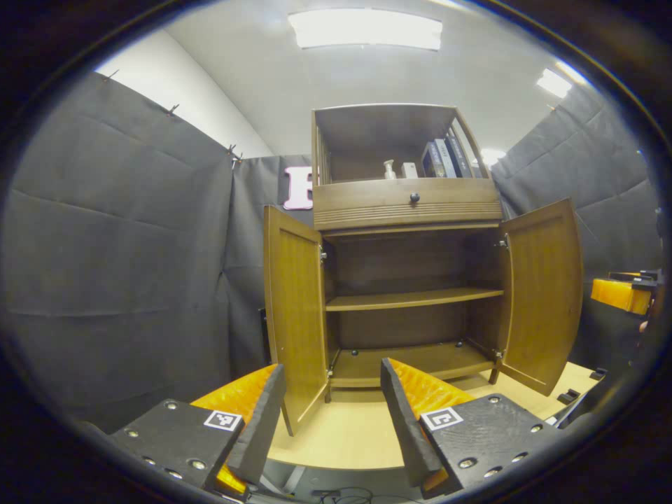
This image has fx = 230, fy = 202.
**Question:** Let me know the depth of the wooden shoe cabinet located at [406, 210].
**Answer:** Somewhere near 24.7 inches.

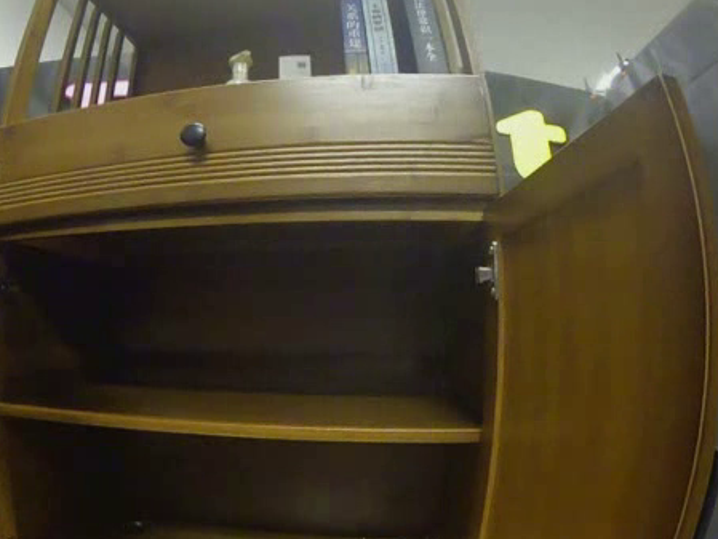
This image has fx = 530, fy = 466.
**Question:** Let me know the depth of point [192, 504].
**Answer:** Somewhere near 31.9 inches.

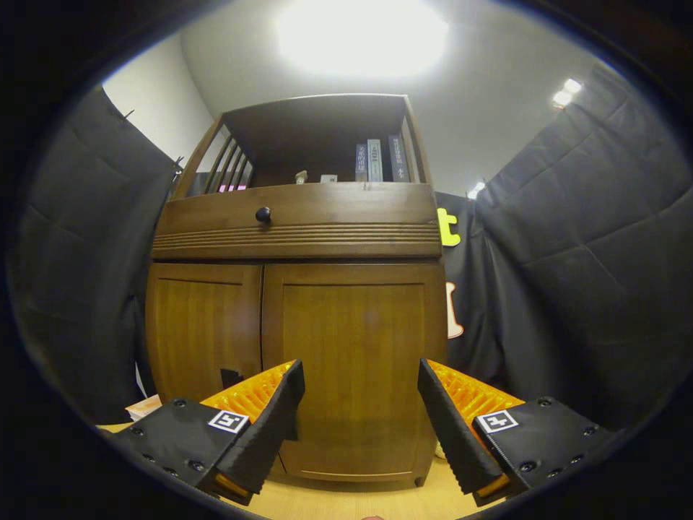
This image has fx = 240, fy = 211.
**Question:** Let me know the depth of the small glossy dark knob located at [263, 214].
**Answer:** Somewhere near 13.8 inches.

